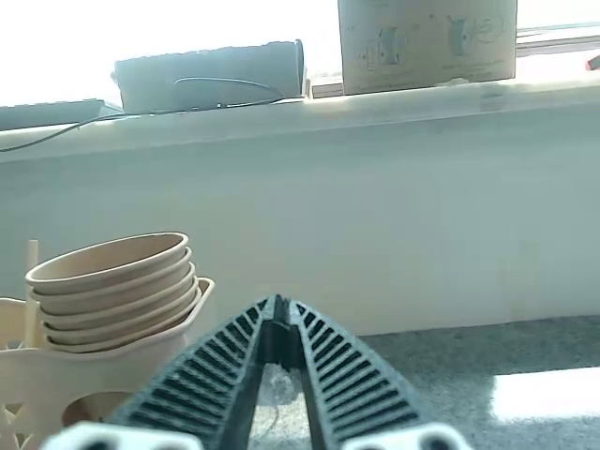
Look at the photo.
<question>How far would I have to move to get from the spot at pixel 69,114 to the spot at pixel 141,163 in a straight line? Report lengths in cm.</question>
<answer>8.3 cm</answer>
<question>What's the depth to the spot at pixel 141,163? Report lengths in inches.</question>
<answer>18.4 in</answer>
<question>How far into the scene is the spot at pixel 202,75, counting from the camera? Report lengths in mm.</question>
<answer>421 mm</answer>
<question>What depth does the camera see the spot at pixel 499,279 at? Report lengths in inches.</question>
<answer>19.3 in</answer>
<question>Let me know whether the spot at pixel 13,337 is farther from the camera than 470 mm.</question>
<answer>no</answer>
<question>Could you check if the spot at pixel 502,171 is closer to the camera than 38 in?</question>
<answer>yes</answer>
